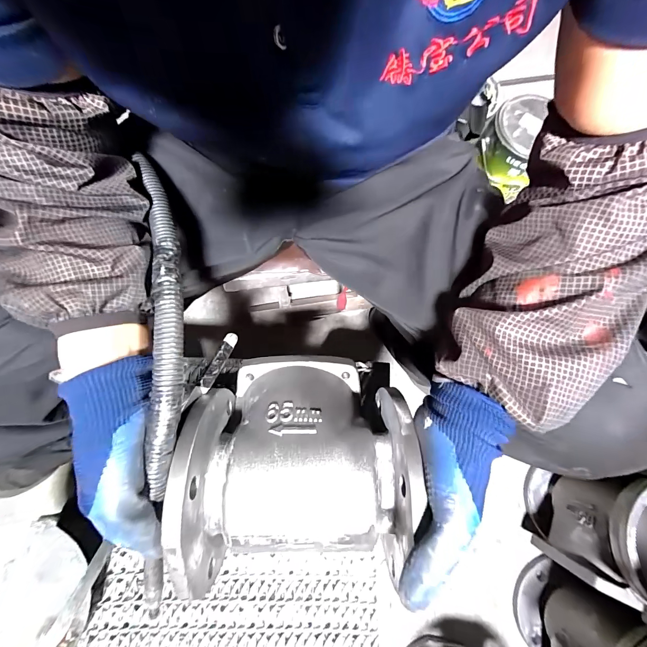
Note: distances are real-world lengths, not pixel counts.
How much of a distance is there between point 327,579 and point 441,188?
493mm

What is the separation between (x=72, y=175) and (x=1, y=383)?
0.574ft

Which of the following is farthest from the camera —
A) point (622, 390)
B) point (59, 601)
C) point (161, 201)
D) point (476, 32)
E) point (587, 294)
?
point (59, 601)

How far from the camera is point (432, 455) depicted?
0.734ft

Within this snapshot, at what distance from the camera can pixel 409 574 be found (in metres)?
0.21

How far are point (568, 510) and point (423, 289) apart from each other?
1.778 feet

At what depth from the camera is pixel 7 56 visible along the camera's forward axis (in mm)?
169

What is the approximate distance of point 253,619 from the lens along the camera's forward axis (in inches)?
15.33

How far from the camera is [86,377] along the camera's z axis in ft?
0.70

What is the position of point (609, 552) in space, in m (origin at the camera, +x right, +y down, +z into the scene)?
(0.421, 0.338, 0.459)

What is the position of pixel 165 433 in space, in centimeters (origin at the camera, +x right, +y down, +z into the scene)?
(-11.6, 8.1, 22.6)

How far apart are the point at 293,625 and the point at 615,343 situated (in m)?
0.47

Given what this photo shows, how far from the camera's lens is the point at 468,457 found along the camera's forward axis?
209 millimetres

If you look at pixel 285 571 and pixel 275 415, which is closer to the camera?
pixel 275 415

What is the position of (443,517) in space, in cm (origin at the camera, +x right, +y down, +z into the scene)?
(7.7, 12.6, 20.1)

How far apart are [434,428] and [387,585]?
31.4 centimetres

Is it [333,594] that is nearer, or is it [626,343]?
[626,343]

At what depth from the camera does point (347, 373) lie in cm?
36.8

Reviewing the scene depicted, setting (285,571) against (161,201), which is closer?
(161,201)

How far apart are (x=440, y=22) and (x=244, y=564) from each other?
1.779 feet

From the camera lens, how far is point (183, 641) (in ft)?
1.25

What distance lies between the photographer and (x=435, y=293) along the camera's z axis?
29.5cm

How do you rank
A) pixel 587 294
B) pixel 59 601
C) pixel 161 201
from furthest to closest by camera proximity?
pixel 59 601 → pixel 161 201 → pixel 587 294
